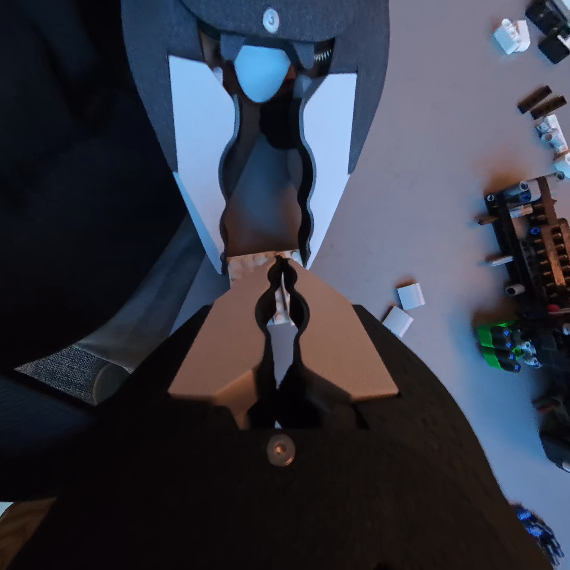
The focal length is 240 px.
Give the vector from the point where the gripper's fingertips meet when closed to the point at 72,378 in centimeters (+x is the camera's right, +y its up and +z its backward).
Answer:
(-72.1, -33.3, -65.9)

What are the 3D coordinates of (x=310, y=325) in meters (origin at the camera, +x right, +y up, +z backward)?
(0.009, -0.015, -0.086)

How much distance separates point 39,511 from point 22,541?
6.0cm

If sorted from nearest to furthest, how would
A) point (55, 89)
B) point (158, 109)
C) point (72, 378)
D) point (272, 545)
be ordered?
1. point (272, 545)
2. point (158, 109)
3. point (55, 89)
4. point (72, 378)

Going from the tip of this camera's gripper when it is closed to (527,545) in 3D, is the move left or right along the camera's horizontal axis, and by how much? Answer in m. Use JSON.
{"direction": "right", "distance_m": 0.042}

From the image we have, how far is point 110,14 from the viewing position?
6.71 inches

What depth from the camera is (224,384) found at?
6.6 cm

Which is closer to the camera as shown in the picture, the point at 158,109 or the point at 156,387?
the point at 156,387

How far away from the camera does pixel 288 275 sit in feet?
0.404

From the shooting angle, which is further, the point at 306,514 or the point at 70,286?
the point at 70,286

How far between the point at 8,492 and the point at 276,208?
11.38 inches

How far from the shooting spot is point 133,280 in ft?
0.812

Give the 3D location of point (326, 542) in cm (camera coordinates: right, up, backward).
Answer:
(0.7, -4.2, -3.8)

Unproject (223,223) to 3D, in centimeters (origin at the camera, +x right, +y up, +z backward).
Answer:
(-3.5, 3.5, -13.6)

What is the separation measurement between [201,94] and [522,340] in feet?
0.789

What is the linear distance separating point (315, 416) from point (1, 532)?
75.9 cm

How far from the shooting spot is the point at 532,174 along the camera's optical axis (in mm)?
193

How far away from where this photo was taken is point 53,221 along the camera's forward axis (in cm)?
18.4

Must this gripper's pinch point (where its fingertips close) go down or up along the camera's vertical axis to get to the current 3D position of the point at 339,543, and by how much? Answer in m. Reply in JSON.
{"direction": "down", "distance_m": 0.057}

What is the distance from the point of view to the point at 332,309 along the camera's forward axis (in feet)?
0.305

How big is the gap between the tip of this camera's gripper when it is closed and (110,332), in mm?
259

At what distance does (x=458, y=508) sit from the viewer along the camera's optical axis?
42 mm

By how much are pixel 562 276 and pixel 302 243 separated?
184mm

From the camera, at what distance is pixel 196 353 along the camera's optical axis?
0.075 m

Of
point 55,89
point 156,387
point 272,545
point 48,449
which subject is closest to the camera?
point 272,545

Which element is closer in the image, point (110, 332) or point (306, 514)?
point (306, 514)

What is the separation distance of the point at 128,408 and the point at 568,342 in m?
0.231
